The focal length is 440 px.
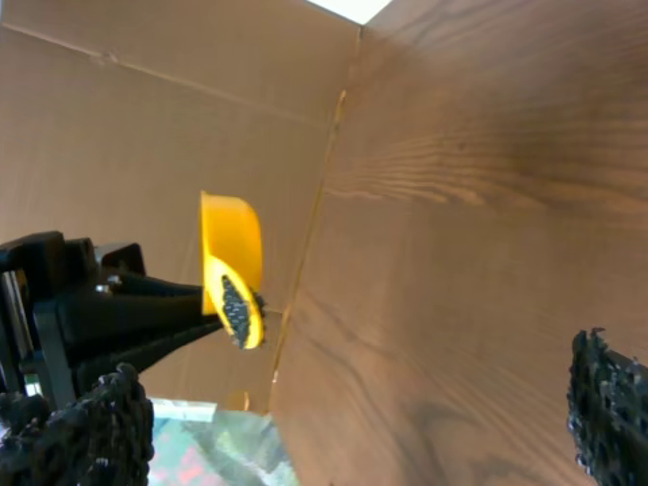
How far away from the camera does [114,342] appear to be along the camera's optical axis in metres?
0.21

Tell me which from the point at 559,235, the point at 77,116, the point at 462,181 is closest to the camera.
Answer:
the point at 559,235

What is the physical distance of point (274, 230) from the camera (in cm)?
86.6

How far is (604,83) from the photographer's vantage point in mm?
304

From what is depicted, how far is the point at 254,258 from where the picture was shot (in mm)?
211

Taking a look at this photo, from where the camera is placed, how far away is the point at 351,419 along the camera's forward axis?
55.3 cm

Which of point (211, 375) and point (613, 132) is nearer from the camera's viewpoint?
point (613, 132)

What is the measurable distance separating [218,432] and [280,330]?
0.25 meters

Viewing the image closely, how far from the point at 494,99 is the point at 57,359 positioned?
410mm

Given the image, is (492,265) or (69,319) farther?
(492,265)

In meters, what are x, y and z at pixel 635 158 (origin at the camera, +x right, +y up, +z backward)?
(0.200, 0.054, -0.270)

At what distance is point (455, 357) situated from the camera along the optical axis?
39.2 centimetres

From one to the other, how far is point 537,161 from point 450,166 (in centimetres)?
12.7

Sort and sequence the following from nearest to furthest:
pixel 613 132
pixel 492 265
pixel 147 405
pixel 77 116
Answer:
pixel 147 405 → pixel 613 132 → pixel 492 265 → pixel 77 116

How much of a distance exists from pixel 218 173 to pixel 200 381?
16.03 inches

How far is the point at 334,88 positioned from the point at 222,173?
280 millimetres

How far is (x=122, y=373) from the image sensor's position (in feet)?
0.28

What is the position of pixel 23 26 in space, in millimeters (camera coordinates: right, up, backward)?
(-476, 345, -708)

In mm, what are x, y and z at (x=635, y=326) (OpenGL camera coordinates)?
(184, -49, -248)

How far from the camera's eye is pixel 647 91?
10.71 inches

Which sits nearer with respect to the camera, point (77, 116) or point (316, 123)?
point (77, 116)

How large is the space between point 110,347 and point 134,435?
0.14 m

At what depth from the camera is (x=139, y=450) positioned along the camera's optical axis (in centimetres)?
9.0
